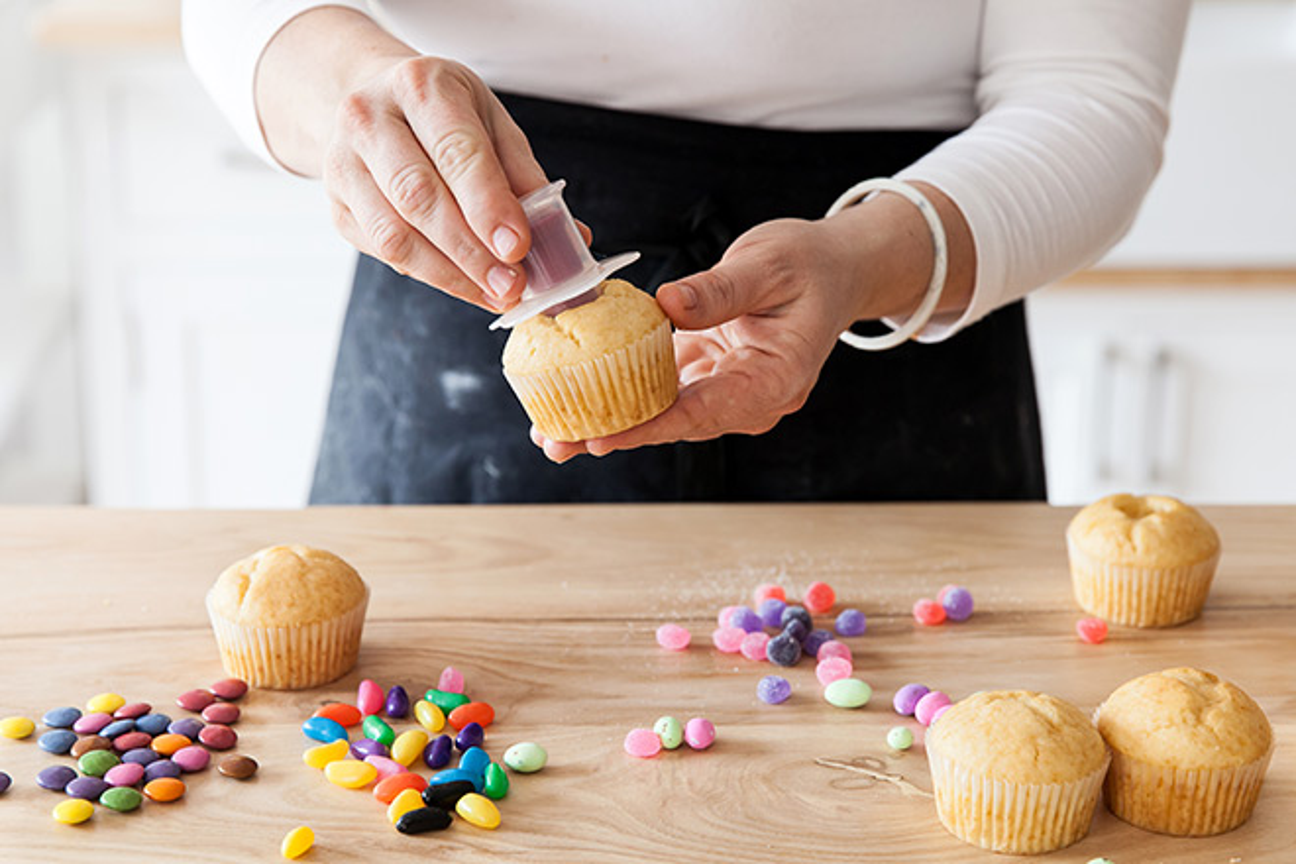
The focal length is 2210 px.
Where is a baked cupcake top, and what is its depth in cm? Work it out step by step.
Location: (1020, 737)
Edge pixels: (931, 727), (1106, 749)
Span in pixels = sqrt((1106 - 931)^2 + (749 - 727)^2) = 176 px
True span ≈ 6.7 cm
Distance = focal length * true span / span in pixels = 2210 * 6.7 / 176 = 84.1 cm
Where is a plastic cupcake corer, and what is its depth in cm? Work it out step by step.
Location: (556, 260)
Edge pixels: (550, 313), (566, 181)
Span in pixels = sqrt((566 - 550)^2 + (313 - 181)^2) = 133 px
True span ≈ 5.4 cm
Distance = focal length * true span / span in pixels = 2210 * 5.4 / 133 = 89.7 cm
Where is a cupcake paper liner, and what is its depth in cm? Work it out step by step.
Location: (1012, 808)
Edge pixels: (937, 798), (1092, 817)
Span in pixels = sqrt((1092 - 937)^2 + (817 - 798)^2) = 156 px
True span ≈ 5.8 cm
Distance = focal length * true span / span in pixels = 2210 * 5.8 / 156 = 82.2 cm
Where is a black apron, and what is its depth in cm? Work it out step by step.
Location: (682, 226)
Edge pixels: (340, 350), (1024, 344)
Span in pixels = sqrt((1024 - 340)^2 + (350 - 344)^2) = 684 px
True span ≈ 35.8 cm
Distance = focal length * true span / span in pixels = 2210 * 35.8 / 684 = 115.7 cm
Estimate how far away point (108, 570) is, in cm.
104.8
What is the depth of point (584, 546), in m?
1.080
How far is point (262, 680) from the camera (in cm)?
93.9
